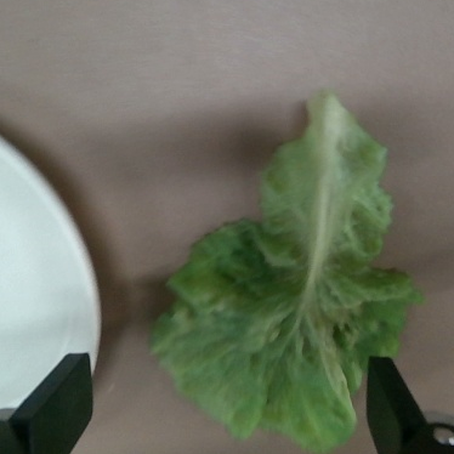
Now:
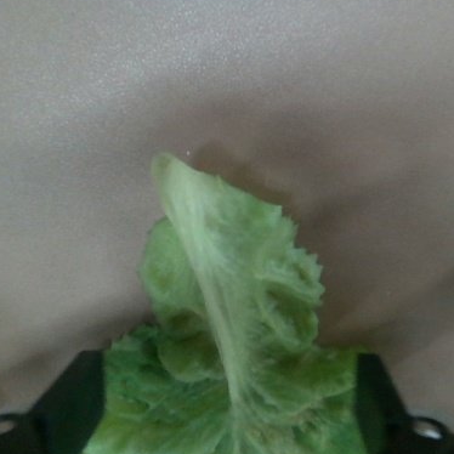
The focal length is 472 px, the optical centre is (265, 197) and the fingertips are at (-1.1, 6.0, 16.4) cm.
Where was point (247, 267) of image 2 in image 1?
[350, 187]
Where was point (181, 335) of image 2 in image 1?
[276, 231]
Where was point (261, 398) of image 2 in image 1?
[328, 289]
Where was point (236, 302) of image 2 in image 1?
[336, 210]
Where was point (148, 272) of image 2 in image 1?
[267, 177]
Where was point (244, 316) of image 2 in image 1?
[336, 224]
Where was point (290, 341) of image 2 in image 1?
[360, 253]
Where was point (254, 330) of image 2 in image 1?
[338, 237]
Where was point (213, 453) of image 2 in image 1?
[279, 323]
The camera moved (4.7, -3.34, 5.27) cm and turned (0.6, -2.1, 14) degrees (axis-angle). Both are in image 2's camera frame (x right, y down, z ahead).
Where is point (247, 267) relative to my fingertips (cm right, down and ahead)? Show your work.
In image 1: (350, 187)
Lens distortion: small
Without the rotation = (350, 187) rotated by (-0.6, 2.1, -14) degrees = (363, 169)
Disparity in x = 363 - 247 = 116 px
Pixels from centre = 363 - 265 = 98 px
Depth = (focal length * move right - pixels from centre * move ahead) / disparity = (472 * 4.7 - 98 * 5.27) / 116 = (2218.4 - 516.46) / 116 = 1701.94 / 116 = 14.7 cm
Right of the camera = (x - centre x) * depth / focal length = (247 - 265) * 14.7 / 472 = -0.6 cm
Down from the camera = (y - centre y) * depth / focal length = (267 - 197) * 14.7 / 472 = 2.2 cm
Offset = (right, down, depth) - fingertips = (-0.6, 2.2, 14.7) - (-1.1, 6.0, 16.4) = (0.5, -3.8, -1.7) cm
If I closed now, would that point be between the fingertips? no
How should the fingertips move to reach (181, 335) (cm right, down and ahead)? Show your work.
In image 1: (276, 231)
Lens distortion: small
Without the rotation = (276, 231) rotated by (-0.6, 2.1, -14) degrees = (302, 230)
Disparity in x = 302 - 181 = 121 px
Pixels from centre = 302 - 265 = 37 px
Depth = (focal length * move right - pixels from centre * move ahead) / disparity = (472 * 4.7 - 37 * 5.27) / 121 = (2218.4 - 194.99) / 121 = 2023.41 / 121 = 16.7 cm
Right of the camera = (x - centre x) * depth / focal length = (181 - 265) * 16.7 / 472 = -3.0 cm
Down from the camera = (y - centre y) * depth / focal length = (335 - 197) * 16.7 / 472 = 4.9 cm
Offset = (right, down, depth) - fingertips = (-3.0, 4.9, 16.7) - (-1.1, 6.0, 16.4) = (-1.9, -1.1, 0.3) cm
If I closed now, would that point be between the fingertips? maybe
